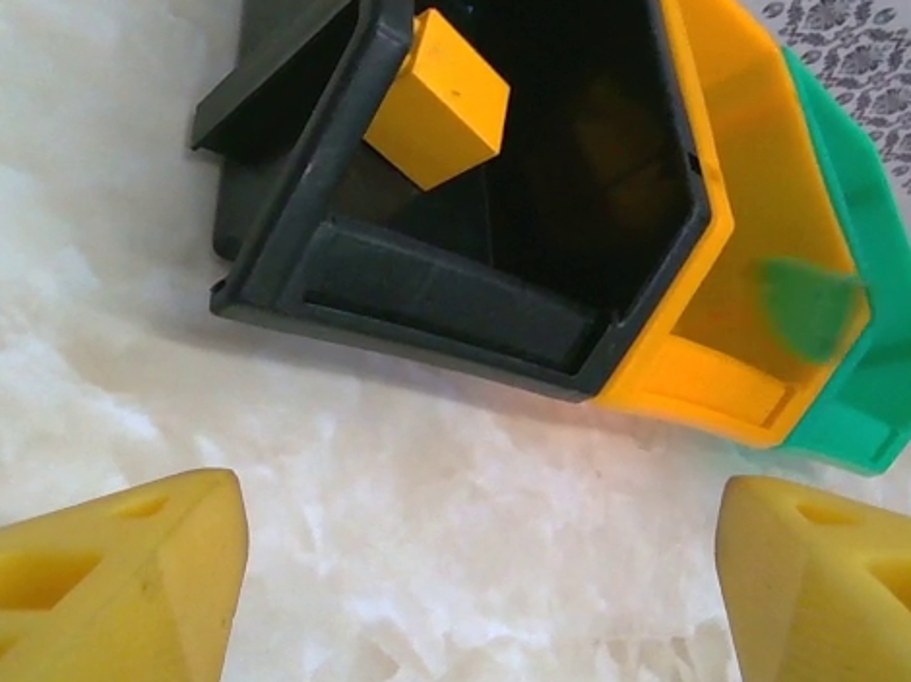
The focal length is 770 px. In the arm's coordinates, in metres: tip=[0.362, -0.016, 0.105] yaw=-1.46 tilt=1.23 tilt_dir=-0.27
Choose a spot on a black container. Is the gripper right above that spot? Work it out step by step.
Black container: at (396, 283)
Where the gripper would land: (134, 598)
Gap right in the picture ~ 0.024 m
Gap up in the picture ~ 0.065 m
Picture right, in the arm's axes = (cos(yaw), sin(yaw)) = (cos(-1.46), sin(-1.46)) = (0.111, -0.994)
Picture up, in the arm's axes = (-sin(yaw), cos(yaw)) = (0.994, 0.111)
Move = gap right * picture right + gap up * picture up = 0.024 * (0.111, -0.994) + 0.065 * (0.994, 0.111) = (0.067, -0.017) m
Goal = tip + move = (0.362, -0.016) + (0.067, -0.017) = (0.429, -0.033) m
Distance to move = sqrt(0.067**2 + (-0.017)**2) = 0.069 m
Lined up (within 0.02 m)? 0.069 >= 0.02, so no
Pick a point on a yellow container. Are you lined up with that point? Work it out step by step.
Yellow container: at (710, 367)
Where the gripper would land: (134, 598)
Gap right in the picture ~ 0.154 m
Gap up in the picture ~ 0.085 m
Picture right, in the arm's axes = (cos(yaw), sin(yaw)) = (cos(-1.46), sin(-1.46)) = (0.111, -0.994)
Picture up, in the arm's axes = (-sin(yaw), cos(yaw)) = (0.994, 0.111)
Move = gap right * picture right + gap up * picture up = 0.154 * (0.111, -0.994) + 0.085 * (0.994, 0.111) = (0.102, -0.144) m
Goal = tip + move = (0.362, -0.016) + (0.102, -0.144) = (0.464, -0.160) m
Distance to move = sqrt(0.102**2 + (-0.144)**2) = 0.176 m
Lined up (within 0.02 m)? 0.176 >= 0.02, so no
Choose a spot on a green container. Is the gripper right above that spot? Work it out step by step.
Green container: at (896, 372)
Where the gripper would land: (134, 598)
Gap right in the picture ~ 0.335 m
Gap up in the picture ~ 0.141 m
Picture right, in the arm's axes = (cos(yaw), sin(yaw)) = (cos(-1.46), sin(-1.46)) = (0.111, -0.994)
Picture up, in the arm's axes = (-sin(yaw), cos(yaw)) = (0.994, 0.111)
Move = gap right * picture right + gap up * picture up = 0.335 * (0.111, -0.994) + 0.141 * (0.994, 0.111) = (0.177, -0.317) m
Goal = tip + move = (0.362, -0.016) + (0.177, -0.317) = (0.539, -0.333) m
Distance to move = sqrt(0.177**2 + (-0.317)**2) = 0.363 m
Lined up (within 0.02 m)? 0.363 >= 0.02, so no
